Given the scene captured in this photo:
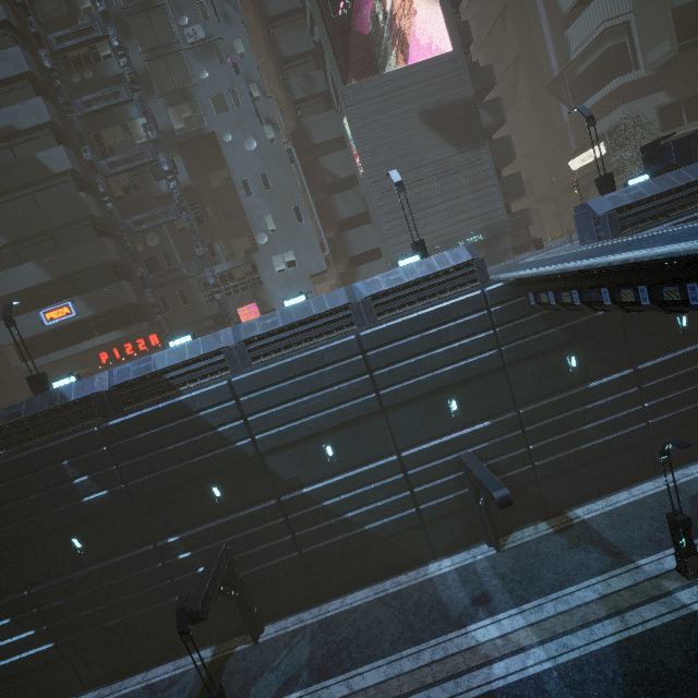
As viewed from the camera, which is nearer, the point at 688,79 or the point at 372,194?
the point at 372,194

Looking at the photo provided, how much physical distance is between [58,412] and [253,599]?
41.0ft

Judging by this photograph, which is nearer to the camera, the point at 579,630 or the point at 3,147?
the point at 579,630

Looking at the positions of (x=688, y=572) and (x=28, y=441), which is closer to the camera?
(x=688, y=572)

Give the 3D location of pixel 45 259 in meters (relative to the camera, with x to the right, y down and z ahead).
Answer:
(-20.02, -5.93, 23.00)

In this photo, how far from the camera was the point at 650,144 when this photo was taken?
18891mm

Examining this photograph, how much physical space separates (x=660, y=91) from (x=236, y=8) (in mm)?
39834

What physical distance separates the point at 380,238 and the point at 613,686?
86.9 ft

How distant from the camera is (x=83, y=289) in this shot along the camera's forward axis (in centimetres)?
2373

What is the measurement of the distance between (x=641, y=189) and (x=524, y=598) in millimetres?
18908

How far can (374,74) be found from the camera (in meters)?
42.4

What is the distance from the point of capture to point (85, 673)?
658 inches

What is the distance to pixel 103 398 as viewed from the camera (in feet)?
50.5

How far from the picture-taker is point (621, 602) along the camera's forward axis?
1265 cm

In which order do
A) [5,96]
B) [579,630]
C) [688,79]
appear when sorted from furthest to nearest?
[688,79] > [5,96] > [579,630]

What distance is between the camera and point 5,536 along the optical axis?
1541cm

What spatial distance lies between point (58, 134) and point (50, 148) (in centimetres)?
170

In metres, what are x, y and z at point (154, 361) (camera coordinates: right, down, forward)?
(-8.78, 0.57, 15.74)

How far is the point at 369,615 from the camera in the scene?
1562 centimetres

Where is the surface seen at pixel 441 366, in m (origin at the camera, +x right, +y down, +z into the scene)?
(4.21, 0.82, 15.95)

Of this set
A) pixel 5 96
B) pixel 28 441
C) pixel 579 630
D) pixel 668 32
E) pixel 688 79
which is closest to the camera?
pixel 579 630

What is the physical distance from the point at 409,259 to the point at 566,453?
39.8 feet

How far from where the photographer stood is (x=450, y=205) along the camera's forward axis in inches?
1022
